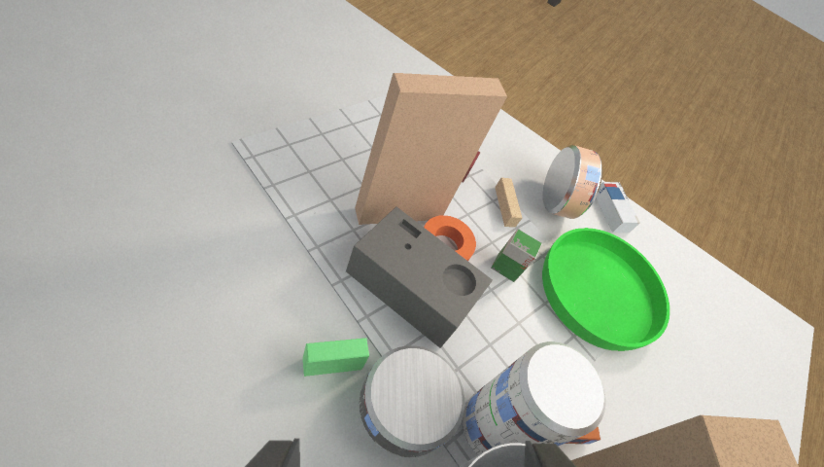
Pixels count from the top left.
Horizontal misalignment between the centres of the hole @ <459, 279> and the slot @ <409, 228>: 0.069 m
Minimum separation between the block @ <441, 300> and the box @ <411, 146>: 0.012 m
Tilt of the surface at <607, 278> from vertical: 90 degrees
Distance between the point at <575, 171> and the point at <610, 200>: 0.107 m
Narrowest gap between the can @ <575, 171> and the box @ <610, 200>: 0.043 m
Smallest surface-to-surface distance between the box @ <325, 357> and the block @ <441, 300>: 0.054 m
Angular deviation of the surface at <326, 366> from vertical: 0 degrees
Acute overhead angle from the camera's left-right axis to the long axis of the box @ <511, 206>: 84 degrees
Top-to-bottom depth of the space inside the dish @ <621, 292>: 0.020 m
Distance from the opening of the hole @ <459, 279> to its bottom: 0.009 m
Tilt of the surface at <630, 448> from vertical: 0 degrees
